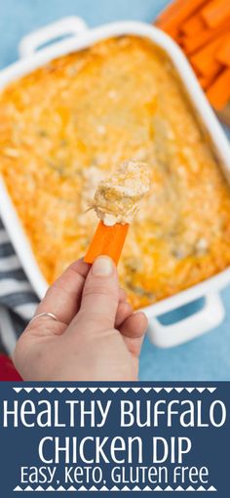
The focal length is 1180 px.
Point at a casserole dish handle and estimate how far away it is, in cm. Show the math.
Position in the image: (188, 324)
Endpoints: (151, 341), (223, 308)
Apparent size = √((223 - 151)² + (341 - 308)²) = 79 px
Actual size ≈ 7.5 cm
Distance from the camera = focal length × actual size / apparent size = 1180 × 7.5 / 79 = 112.0 cm
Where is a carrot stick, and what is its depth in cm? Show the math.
Position in the image: (107, 242)
Endpoints: (86, 262), (128, 225)
Apparent size = √((128 - 86)² + (262 - 225)²) = 56 px
Actual size ≈ 3.9 cm
Distance from the camera = focal length × actual size / apparent size = 1180 × 3.9 / 56 = 82.2 cm
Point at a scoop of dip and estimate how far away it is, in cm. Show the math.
Position in the image: (122, 193)
Endpoints: (102, 221), (144, 163)
Apparent size = √((144 - 102)² + (221 - 163)²) = 72 px
Actual size ≈ 5.0 cm
Distance from the camera = focal length × actual size / apparent size = 1180 × 5.0 / 72 = 81.9 cm
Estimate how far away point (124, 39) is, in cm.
112.0
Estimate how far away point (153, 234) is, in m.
1.109
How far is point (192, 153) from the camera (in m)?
1.123
